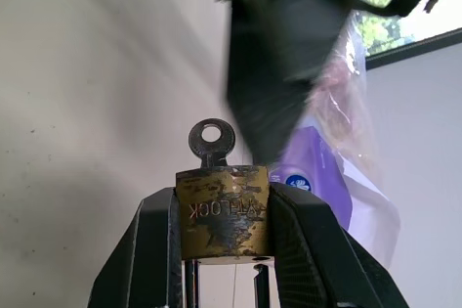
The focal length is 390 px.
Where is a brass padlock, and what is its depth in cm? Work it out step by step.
Location: (223, 198)
Edges: (176, 193), (268, 189)
Apparent size = sqrt((268 - 176)**2 + (193 - 189)**2) = 92 px
Actual size ~ 2.2 cm
Distance from the camera = focal length * actual size / apparent size = 390 * 2.2 / 92 = 9.3 cm
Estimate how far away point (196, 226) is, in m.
0.09
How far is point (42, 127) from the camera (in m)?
0.16
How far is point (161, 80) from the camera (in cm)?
24.5
